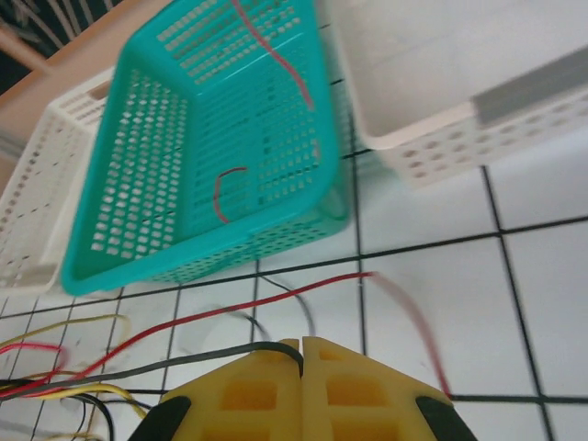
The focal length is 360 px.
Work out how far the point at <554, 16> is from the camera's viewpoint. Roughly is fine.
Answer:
28 centimeters
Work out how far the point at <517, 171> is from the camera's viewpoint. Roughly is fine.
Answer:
25 centimeters
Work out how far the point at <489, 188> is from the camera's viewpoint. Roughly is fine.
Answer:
26 centimeters
